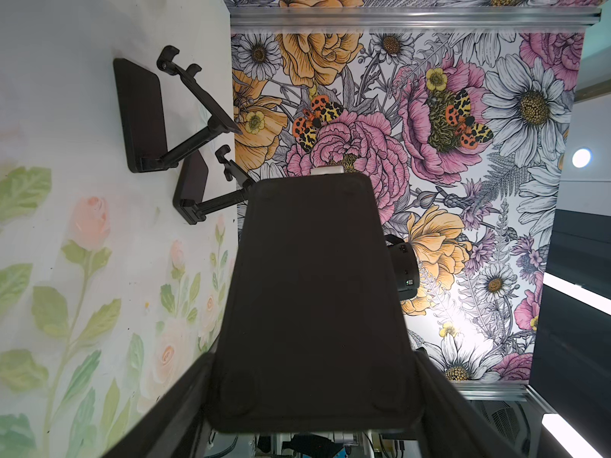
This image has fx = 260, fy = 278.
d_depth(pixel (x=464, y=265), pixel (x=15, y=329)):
58.9 cm
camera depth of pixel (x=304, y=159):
73.0 cm
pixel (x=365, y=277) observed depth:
10.8 cm
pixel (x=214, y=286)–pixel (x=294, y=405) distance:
51.5 cm
